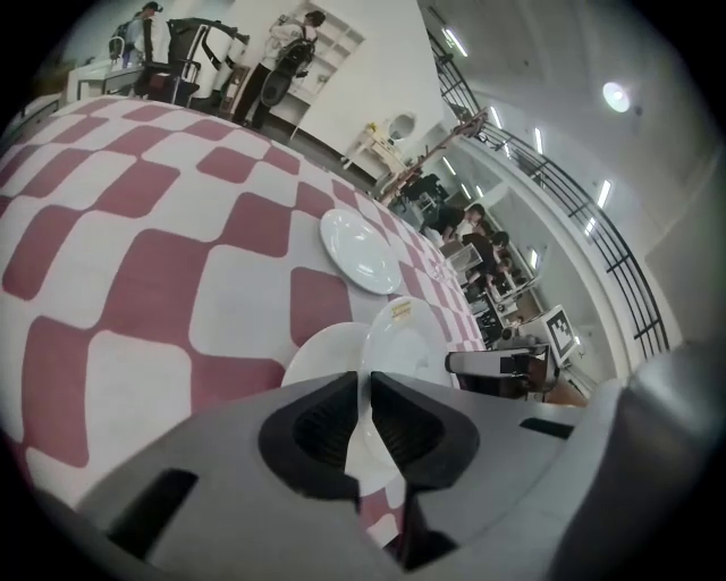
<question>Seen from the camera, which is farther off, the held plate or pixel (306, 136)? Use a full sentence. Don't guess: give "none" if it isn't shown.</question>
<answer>Given the held plate and pixel (306, 136), the farther one from the lens is pixel (306, 136).</answer>
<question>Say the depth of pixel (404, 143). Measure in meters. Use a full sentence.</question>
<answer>The camera's distance to pixel (404, 143) comes out to 2.83 metres.</answer>
